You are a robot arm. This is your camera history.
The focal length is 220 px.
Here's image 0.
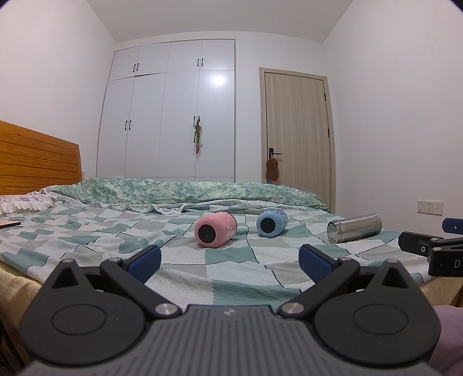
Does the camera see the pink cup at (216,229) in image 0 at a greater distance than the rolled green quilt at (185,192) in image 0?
No

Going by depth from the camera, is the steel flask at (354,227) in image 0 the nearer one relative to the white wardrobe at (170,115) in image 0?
Yes

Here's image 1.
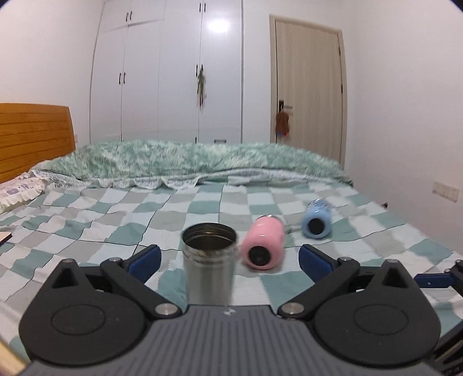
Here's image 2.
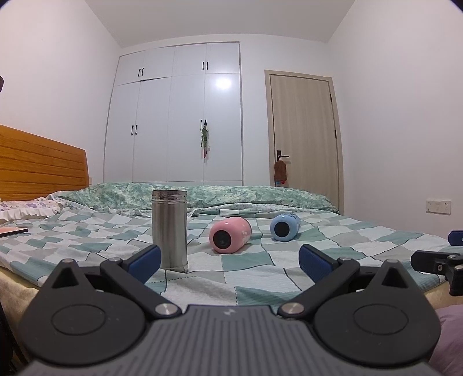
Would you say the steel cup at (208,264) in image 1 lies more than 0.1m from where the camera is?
Yes

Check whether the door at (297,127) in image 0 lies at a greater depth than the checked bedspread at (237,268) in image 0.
Yes

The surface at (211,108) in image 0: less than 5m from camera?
Yes

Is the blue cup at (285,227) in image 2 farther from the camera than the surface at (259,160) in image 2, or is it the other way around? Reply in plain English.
I think the surface at (259,160) in image 2.

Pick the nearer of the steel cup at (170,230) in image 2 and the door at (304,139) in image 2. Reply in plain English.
The steel cup, by the look of it.

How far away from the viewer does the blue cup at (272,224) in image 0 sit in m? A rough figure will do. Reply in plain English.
0.6m.

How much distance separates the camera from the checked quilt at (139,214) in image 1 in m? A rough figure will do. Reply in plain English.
0.6m.

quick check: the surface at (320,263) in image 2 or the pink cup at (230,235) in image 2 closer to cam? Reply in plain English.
It looks like the surface at (320,263) in image 2 is nearer.

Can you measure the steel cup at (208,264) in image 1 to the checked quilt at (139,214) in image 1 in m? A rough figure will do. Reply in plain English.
Straight line: 0.5m.

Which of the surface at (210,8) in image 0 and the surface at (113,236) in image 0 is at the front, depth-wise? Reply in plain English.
Going with the surface at (113,236) in image 0.

